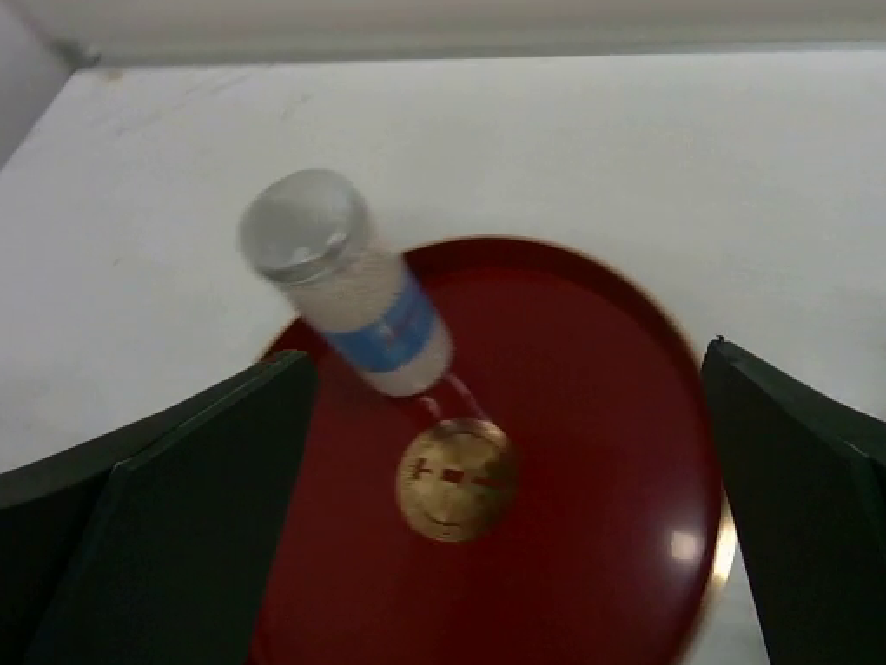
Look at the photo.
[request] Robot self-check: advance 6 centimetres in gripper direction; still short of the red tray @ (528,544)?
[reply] no
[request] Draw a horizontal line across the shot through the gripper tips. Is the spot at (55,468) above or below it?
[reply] below
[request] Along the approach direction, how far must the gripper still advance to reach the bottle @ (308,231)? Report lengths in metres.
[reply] 0.136 metres
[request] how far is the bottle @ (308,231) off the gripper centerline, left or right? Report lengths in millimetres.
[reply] left 96 millimetres
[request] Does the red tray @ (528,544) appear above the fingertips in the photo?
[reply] no
